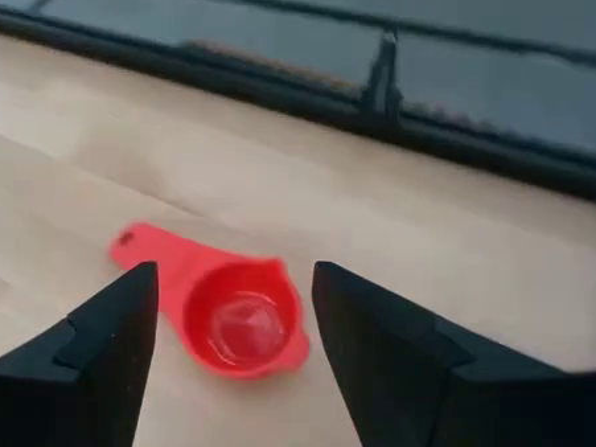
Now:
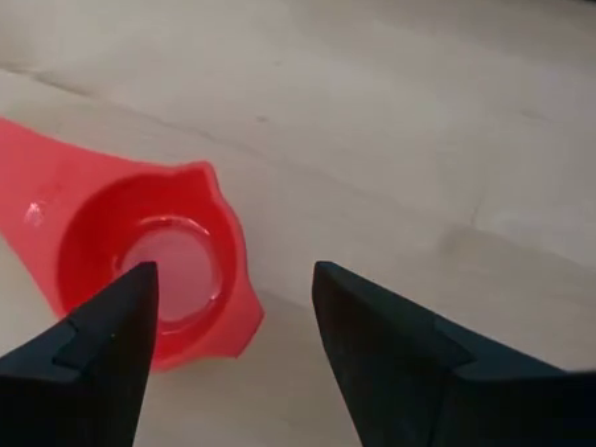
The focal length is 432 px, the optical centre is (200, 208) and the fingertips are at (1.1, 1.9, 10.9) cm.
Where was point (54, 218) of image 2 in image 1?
[180, 288]
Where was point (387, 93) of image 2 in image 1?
[403, 228]
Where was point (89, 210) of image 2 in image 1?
[202, 285]
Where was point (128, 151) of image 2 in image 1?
[229, 247]
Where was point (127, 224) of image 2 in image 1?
[226, 296]
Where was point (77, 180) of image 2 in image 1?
[194, 263]
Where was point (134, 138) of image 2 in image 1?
[232, 242]
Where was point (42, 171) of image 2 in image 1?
[172, 256]
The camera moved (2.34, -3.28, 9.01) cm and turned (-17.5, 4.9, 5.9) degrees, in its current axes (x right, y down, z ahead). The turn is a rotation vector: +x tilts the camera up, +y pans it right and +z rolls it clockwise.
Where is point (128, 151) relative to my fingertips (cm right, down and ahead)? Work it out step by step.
Match in image 1: (229, 247)
Lens distortion: small
Without the rotation = (229, 247) rotated by (17.5, -4.9, -5.9) degrees = (189, 112)
Shift in x = 189 - 128 = 61 px
Pixels from centre = 189 - 200 = -11 px
Depth = (focal length × move right - pixels from centre × move ahead) / shift = (432 × 2.34 - (-11) × 9.01) / 61 = (1010.88 - (-99.11)) / 61 = 1109.99 / 61 = 18.2 cm
Right of the camera = (x - centre x) × depth / focal length = (128 - 200) × 18.2 / 432 = -3.0 cm
Down from the camera = (y - centre y) × depth / focal length = (151 - 208) × 18.2 / 432 = -2.4 cm
Offset = (right, down, depth) - fingertips = (-3.0, -2.4, 18.2) - (1.1, 1.9, 10.9) = (-4.1, -4.3, 7.3) cm
Between the fingers? no
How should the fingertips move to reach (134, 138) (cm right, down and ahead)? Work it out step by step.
Match in image 1: (232, 242)
Lens distortion: small
Without the rotation = (232, 242) rotated by (17.5, -4.9, -5.9) degrees = (192, 107)
Shift in x = 192 - 134 = 58 px
Pixels from centre = 192 - 200 = -8 px
Depth = (focal length × move right - pixels from centre × move ahead) / shift = (432 × 2.34 - (-8) × 9.01) / 58 = (1010.88 - (-72.08)) / 58 = 1082.96 / 58 = 18.7 cm
Right of the camera = (x - centre x) × depth / focal length = (134 - 200) × 18.7 / 432 = -2.9 cm
Down from the camera = (y - centre y) × depth / focal length = (138 - 208) × 18.7 / 432 = -3.0 cm
Offset = (right, down, depth) - fingertips = (-2.9, -3.0, 18.7) - (1.1, 1.9, 10.9) = (-4.0, -4.9, 7.8) cm
Between the fingers? no
